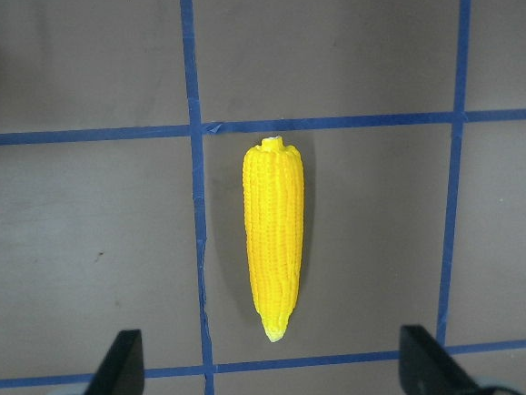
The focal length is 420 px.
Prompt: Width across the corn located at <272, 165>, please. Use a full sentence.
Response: The corn located at <272, 165> measures 0.048 meters across.

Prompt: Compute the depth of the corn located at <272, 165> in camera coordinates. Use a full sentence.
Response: The camera sees the corn located at <272, 165> at a depth of 0.343 meters.

